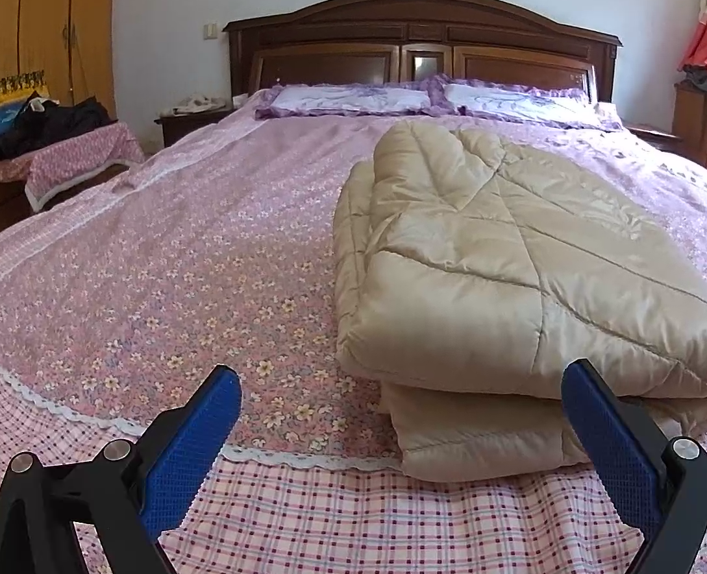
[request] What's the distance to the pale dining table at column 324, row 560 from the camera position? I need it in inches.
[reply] not in frame
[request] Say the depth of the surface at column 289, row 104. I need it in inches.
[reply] 57.3
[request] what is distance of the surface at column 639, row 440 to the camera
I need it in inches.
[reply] 2.5
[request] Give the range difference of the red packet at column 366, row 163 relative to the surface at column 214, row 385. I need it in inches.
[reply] not in frame
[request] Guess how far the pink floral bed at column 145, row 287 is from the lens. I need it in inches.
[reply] 12.8
